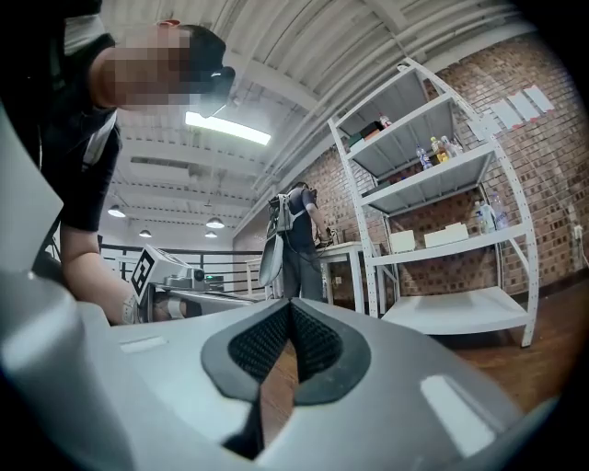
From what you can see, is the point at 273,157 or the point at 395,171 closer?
the point at 395,171

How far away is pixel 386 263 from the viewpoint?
74.0 centimetres

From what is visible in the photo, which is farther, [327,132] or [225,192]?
[225,192]

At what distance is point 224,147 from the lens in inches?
87.70

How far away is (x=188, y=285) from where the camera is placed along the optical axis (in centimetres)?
14.4

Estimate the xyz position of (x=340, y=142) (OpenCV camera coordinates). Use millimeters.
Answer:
(386, -793, 1041)

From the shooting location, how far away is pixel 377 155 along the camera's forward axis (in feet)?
3.230

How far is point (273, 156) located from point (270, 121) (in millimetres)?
679

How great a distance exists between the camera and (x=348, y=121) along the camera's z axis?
103.5cm

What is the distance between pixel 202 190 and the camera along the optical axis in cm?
341.4

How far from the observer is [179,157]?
1883mm

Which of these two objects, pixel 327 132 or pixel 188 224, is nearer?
pixel 327 132

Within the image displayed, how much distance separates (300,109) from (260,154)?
1212mm

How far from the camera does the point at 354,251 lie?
0.988 metres

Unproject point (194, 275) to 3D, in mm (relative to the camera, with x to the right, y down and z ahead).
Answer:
(-137, 57, 163)

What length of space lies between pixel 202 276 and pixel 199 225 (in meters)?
5.775

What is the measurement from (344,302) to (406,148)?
1744 mm
